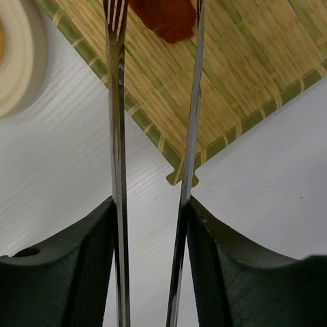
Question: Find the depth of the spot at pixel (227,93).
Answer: 19.4 cm

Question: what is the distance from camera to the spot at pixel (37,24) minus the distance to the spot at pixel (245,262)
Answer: 11.7 cm

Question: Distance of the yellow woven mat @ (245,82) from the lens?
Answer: 19.2 cm

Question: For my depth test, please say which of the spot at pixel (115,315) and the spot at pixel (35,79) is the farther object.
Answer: the spot at pixel (115,315)

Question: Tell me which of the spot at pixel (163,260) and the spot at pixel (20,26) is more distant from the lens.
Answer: the spot at pixel (163,260)

